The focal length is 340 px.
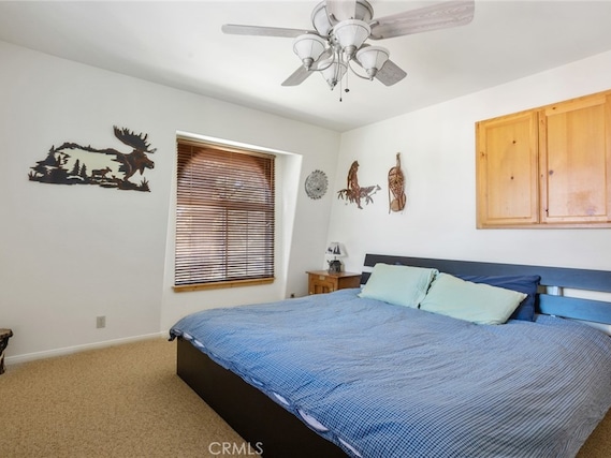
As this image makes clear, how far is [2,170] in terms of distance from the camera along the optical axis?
2.61 m

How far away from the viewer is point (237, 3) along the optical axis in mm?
2081

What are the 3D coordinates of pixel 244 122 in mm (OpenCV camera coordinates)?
(-716, -1236, 3890)

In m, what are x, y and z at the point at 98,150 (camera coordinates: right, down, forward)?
(-1.91, -0.72, 3.02)

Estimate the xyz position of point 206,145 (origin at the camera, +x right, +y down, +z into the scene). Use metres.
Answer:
(-1.20, -1.01, 4.02)

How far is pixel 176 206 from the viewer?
381 centimetres

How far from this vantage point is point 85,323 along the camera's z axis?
121 inches

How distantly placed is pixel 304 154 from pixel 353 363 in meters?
3.22

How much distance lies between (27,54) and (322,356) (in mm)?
3270

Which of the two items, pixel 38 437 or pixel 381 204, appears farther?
pixel 381 204

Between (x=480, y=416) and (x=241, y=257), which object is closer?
(x=480, y=416)

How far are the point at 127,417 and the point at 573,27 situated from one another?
3920 mm

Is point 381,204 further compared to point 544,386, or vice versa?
point 381,204

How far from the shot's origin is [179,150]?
383 cm

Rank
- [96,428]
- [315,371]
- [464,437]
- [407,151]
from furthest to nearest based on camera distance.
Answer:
[407,151], [96,428], [315,371], [464,437]

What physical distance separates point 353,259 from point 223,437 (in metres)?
3.01

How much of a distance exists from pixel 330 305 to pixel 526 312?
1565mm

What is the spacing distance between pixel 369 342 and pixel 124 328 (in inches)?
100.0

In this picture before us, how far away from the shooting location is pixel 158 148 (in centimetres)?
334

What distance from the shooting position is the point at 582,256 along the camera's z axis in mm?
2794

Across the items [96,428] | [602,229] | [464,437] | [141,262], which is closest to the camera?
[464,437]

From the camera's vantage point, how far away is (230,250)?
14.1 feet

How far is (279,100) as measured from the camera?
3620 mm
